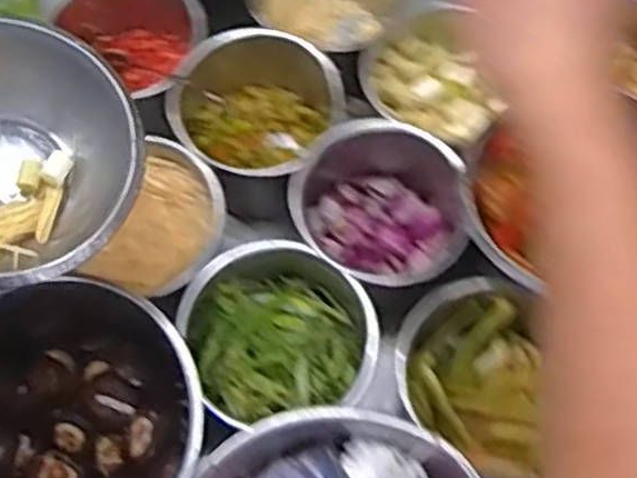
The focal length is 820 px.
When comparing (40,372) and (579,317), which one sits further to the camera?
(40,372)

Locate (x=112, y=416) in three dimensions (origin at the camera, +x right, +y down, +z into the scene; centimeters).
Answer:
(-13.2, 11.4, 52.4)

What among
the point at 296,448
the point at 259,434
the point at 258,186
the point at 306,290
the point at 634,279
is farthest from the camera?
the point at 258,186

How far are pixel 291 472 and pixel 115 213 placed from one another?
0.641 feet

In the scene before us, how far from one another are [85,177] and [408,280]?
0.215 metres

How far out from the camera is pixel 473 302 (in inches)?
22.01

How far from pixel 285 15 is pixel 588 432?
0.458 metres

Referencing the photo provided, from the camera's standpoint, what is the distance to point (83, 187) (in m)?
0.465

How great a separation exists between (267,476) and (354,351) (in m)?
0.094

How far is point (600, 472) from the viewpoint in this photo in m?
0.332

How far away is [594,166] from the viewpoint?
0.355 meters

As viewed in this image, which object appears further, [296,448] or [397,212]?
[397,212]

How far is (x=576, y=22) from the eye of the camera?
0.370 metres

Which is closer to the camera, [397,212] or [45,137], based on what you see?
[45,137]

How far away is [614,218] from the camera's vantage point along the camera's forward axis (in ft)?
1.141

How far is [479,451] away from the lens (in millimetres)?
525

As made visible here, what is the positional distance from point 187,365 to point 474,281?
18.6cm

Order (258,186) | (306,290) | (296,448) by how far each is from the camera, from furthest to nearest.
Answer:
1. (258,186)
2. (306,290)
3. (296,448)

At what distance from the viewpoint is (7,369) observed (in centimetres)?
55.2

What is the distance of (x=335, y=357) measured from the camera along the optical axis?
20.99 inches

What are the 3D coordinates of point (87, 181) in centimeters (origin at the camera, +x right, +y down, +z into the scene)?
(-13.3, -3.3, 46.4)

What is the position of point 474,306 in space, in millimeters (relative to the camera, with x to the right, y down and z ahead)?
(102, 44, 559)

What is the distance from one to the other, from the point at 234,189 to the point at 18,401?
217 millimetres
